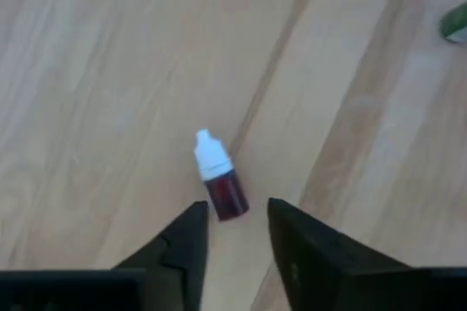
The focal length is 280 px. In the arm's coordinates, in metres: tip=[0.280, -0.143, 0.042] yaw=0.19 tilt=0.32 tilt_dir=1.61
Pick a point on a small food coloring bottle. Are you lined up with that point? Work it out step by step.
Small food coloring bottle: at (219, 179)
Where the gripper would land: (226, 190)
Gap right in the picture: about -0.003 m
Gap up in the picture: about 0.007 m
Picture right, in the arm's axes = (cos(yaw), sin(yaw)) = (cos(0.19), sin(0.19)) = (0.982, 0.189)
Picture up, in the arm's axes = (-sin(yaw), cos(yaw)) = (-0.189, 0.982)
Move = gap right * picture right + gap up * picture up = -0.003 * (0.982, 0.189) + 0.007 * (-0.189, 0.982) = (-0.004, 0.006) m
New position = tip + move = (0.280, -0.143) + (-0.004, 0.006) = (0.276, -0.137) m
Length of the move = sqrt((-0.004)^2 + 0.006^2) = 0.007 m
Lined up (within 0.02 m)? 0.007 < 0.02, so yes
